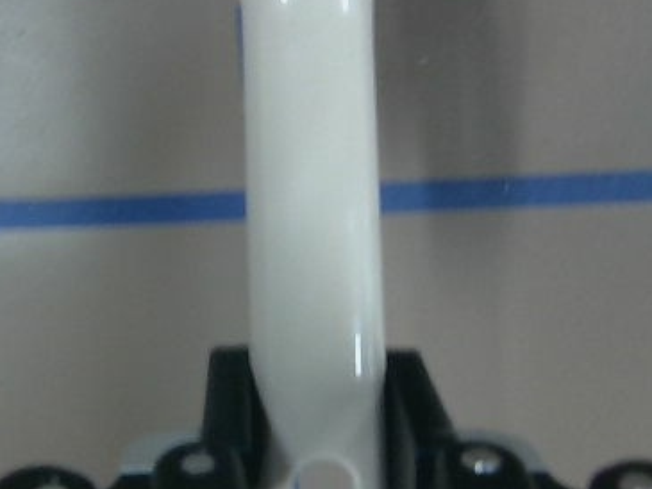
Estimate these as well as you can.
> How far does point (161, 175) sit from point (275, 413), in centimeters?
12.7
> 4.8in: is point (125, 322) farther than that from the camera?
Yes
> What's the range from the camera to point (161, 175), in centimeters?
24.6
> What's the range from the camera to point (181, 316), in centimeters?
26.0
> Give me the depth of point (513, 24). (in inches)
9.3
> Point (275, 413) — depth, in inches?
5.4
